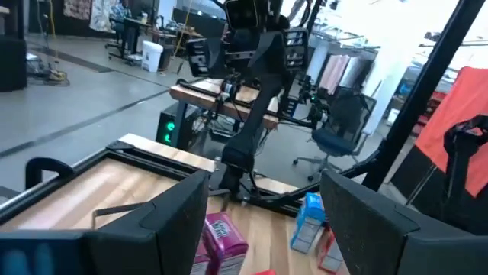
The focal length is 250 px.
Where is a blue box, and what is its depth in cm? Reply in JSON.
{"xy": [310, 217], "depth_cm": 56.8}
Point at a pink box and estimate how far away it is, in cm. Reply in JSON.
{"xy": [226, 244], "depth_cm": 32.7}
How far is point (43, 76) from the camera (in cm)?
336.1
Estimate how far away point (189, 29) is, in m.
5.411
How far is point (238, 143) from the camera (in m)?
0.681
